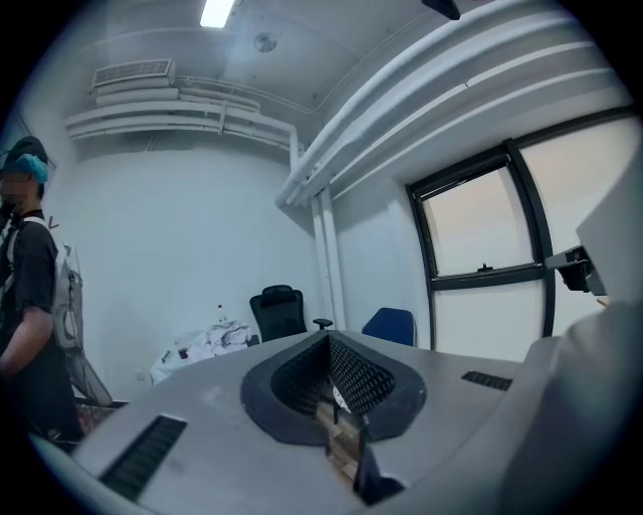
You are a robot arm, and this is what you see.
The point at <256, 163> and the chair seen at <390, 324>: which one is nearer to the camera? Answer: The chair seen at <390, 324>.
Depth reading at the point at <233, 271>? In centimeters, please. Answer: Approximately 127 centimetres.
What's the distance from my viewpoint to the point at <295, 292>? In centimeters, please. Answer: Approximately 150 centimetres.
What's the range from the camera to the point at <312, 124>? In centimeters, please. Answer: Approximately 153 centimetres.
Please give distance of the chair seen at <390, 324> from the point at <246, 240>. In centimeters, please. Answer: Approximately 142 centimetres.
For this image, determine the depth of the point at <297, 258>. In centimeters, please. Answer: Approximately 169 centimetres.
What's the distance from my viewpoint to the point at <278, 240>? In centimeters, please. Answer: Approximately 159 centimetres.
